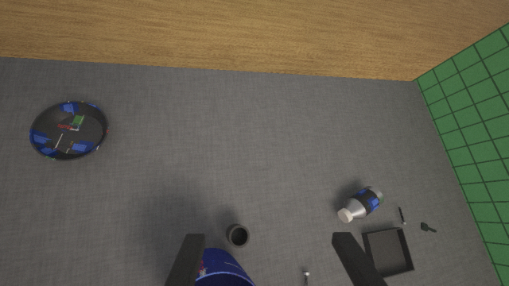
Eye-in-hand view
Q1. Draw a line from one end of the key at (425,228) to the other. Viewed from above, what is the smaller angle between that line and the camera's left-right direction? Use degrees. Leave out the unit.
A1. 19

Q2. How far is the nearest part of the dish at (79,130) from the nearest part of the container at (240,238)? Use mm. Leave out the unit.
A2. 288

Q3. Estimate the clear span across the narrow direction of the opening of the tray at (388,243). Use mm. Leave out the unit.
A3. 89

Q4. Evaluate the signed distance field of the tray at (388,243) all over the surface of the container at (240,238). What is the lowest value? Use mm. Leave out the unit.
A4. 289

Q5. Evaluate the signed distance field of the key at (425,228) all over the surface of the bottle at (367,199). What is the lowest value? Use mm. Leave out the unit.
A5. 159

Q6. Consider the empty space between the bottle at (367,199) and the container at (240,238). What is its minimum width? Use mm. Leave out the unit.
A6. 222

